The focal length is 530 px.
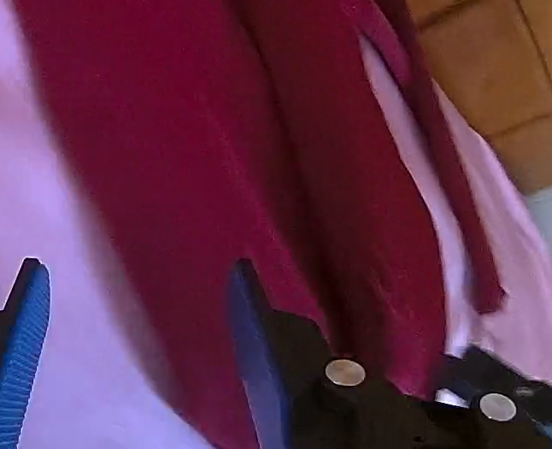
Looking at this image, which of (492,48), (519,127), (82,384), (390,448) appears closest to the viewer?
(390,448)

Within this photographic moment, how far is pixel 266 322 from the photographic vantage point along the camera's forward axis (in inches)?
3.76

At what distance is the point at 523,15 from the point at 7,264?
2.435ft

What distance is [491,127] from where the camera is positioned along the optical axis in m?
0.887

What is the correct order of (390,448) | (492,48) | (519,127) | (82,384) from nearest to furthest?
1. (390,448)
2. (82,384)
3. (492,48)
4. (519,127)

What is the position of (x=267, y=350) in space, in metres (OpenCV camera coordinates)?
(-0.001, 0.022, 0.088)

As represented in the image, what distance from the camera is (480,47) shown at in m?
0.706

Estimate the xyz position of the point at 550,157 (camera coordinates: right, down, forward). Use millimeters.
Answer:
(589, -111, 991)

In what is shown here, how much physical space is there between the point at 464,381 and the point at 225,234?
0.166 m

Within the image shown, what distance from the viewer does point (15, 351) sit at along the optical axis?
7.8 centimetres

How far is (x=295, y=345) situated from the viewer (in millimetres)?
90

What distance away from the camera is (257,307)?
0.328ft

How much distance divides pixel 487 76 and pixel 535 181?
420 mm

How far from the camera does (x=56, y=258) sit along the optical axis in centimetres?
13.5

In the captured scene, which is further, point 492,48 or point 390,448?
point 492,48

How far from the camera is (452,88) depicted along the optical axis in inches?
30.99

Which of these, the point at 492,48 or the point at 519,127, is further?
the point at 519,127

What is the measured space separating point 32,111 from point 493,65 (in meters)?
0.762

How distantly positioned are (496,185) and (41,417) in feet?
2.483

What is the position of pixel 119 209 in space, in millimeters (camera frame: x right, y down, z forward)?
(-48, -4, 156)

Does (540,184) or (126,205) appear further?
(540,184)

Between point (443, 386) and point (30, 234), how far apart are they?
22.1 centimetres

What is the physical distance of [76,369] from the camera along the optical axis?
0.131 metres
